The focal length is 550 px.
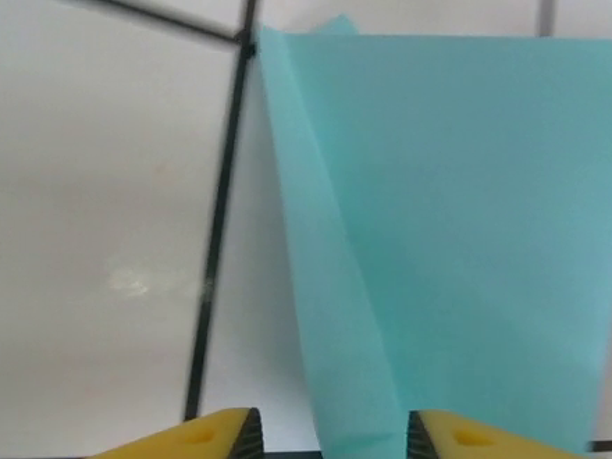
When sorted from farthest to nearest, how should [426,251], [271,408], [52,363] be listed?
[426,251], [271,408], [52,363]

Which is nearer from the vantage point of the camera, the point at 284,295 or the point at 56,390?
the point at 56,390

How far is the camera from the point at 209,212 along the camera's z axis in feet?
0.428

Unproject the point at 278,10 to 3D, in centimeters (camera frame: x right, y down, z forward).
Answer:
(-0.7, -5.5, 13.9)

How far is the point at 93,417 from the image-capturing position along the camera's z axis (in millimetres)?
119

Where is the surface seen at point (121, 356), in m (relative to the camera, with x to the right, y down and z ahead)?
(-0.040, 0.028, 0.121)

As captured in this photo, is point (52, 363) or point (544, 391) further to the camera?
point (544, 391)

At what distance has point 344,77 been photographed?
0.478 ft

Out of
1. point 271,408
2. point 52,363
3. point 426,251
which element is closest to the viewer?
point 52,363

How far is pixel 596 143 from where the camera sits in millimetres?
189

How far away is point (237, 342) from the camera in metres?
0.133

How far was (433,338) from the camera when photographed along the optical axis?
0.157 metres

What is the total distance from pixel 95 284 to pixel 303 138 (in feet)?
0.200

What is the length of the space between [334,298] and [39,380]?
0.228 feet

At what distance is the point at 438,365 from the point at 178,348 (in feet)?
0.247

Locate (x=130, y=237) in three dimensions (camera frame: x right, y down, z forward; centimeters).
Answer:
(-3.9, 0.2, 12.3)

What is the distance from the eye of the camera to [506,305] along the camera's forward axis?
0.169 m

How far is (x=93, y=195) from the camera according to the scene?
12.0cm

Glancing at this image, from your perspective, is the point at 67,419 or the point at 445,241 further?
the point at 445,241

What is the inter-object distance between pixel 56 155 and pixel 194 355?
0.053 metres

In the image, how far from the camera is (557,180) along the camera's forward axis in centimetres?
18.0

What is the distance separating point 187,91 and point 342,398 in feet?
0.282
